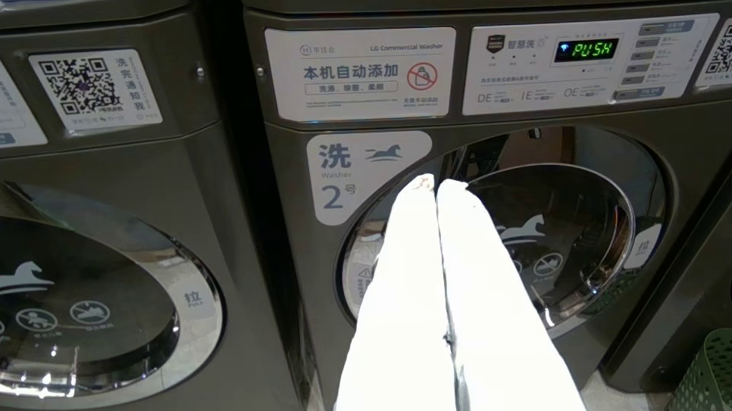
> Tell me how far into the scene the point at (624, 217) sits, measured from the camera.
approx. 77.1 centimeters
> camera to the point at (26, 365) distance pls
approx. 84.1 centimeters
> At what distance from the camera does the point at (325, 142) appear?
approx. 60.0 centimeters
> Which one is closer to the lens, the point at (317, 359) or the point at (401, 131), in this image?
the point at (401, 131)
